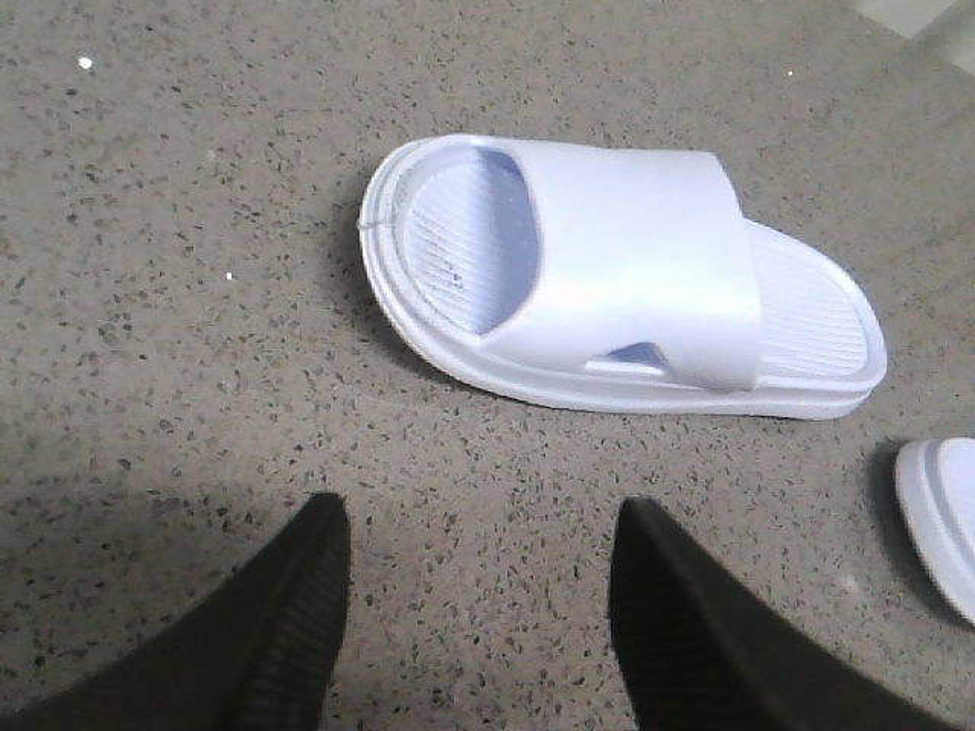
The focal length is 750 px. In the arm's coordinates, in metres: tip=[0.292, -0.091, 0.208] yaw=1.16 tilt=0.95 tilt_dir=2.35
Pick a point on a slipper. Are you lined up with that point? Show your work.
Slipper: pixel (559, 274)
Where the gripper would land if lowered straight down: (299, 619)
Gap right in the picture ≈ 0.051 m
Gap up in the picture ≈ 0.095 m
Picture right, in the arm's axes = (cos(yaw), sin(yaw)) = (cos(1.16), sin(1.16)) = (0.399, 0.917)
Picture up, in the arm's axes = (-sin(yaw), cos(yaw)) = (-0.917, 0.399)
Move = gap right * picture right + gap up * picture up = 0.051 * (0.399, 0.917) + 0.095 * (-0.917, 0.399) = (-0.067, 0.085) m
Goal = tip + move = (0.292, -0.091) + (-0.067, 0.085) = (0.225, -0.006) m
Length of the move = sqrt((-0.067)^2 + 0.085^2) = 0.108 m
Lined up (within 0.02 m)? 0.108 >= 0.02, so no
